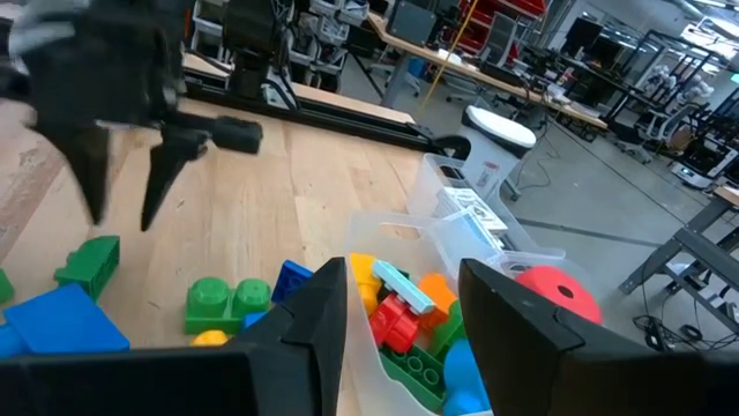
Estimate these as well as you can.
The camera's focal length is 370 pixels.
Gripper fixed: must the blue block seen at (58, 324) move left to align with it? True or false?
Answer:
false
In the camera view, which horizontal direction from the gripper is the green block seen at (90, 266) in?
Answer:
left
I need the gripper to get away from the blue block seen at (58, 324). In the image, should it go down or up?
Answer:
up
